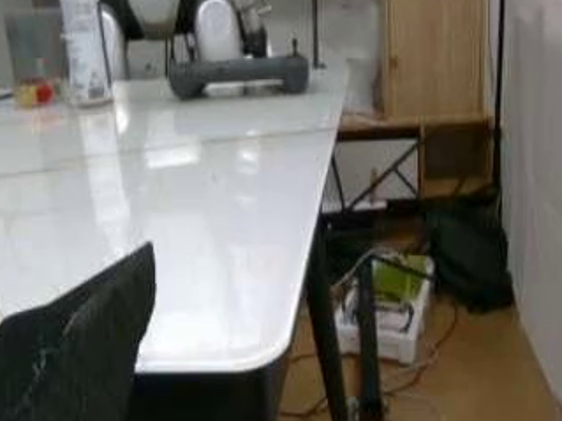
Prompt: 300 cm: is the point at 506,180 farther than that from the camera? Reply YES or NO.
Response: NO

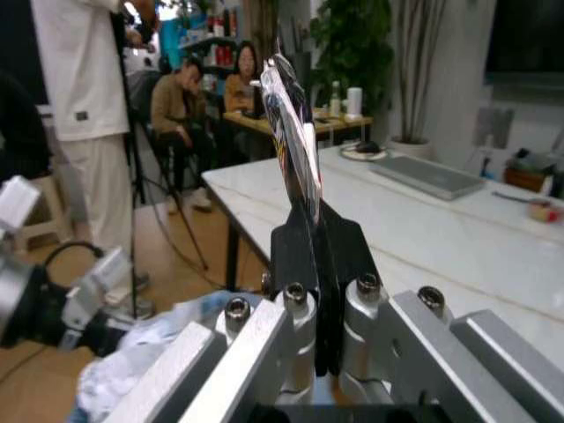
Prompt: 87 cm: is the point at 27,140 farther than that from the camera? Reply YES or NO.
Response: YES

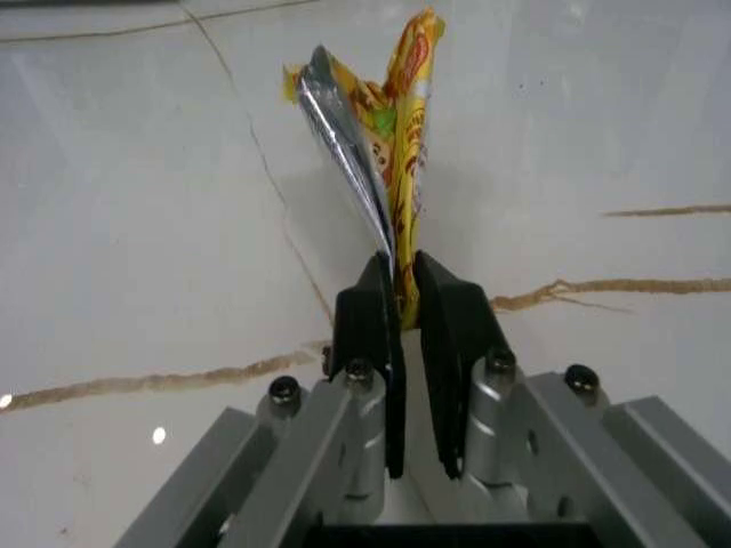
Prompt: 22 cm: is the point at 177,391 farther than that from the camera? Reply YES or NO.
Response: NO

